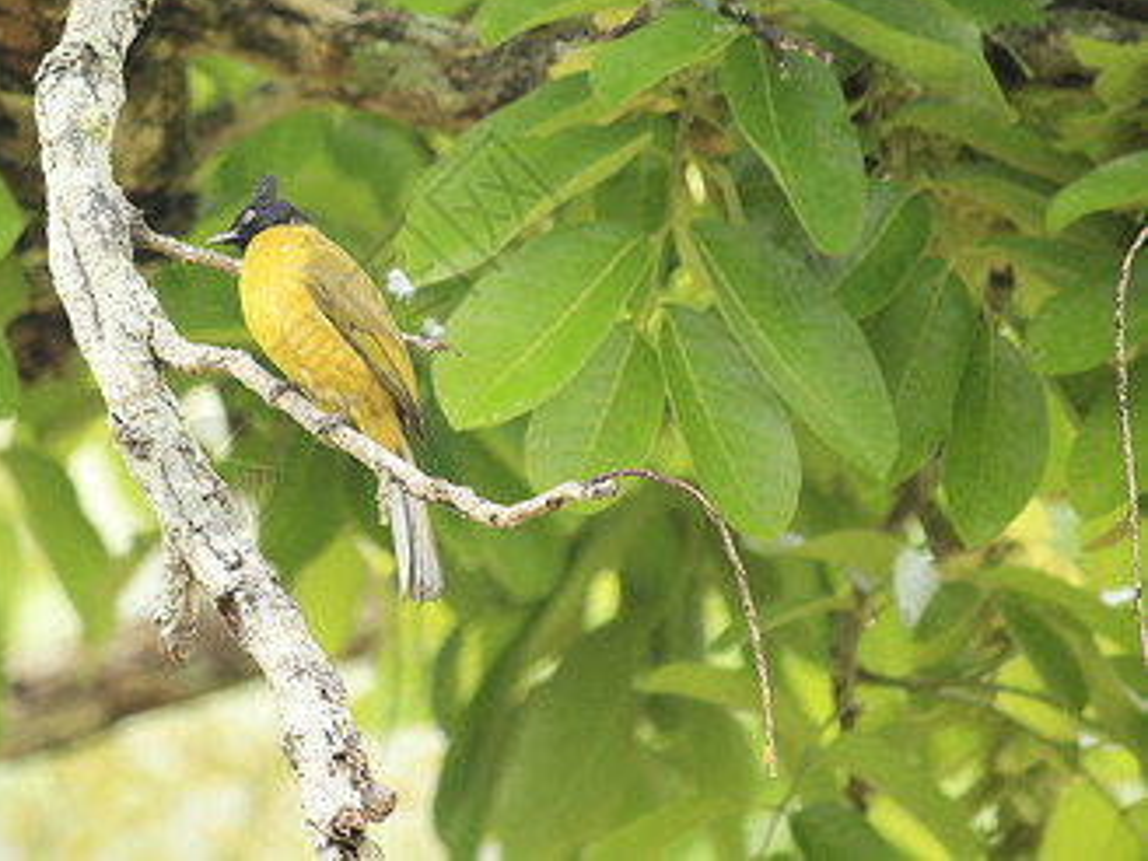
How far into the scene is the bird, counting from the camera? 106 cm
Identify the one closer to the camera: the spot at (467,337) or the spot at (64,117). the spot at (64,117)
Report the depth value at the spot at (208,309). 137 cm
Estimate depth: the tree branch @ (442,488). 89 cm
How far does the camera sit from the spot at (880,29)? 139 cm
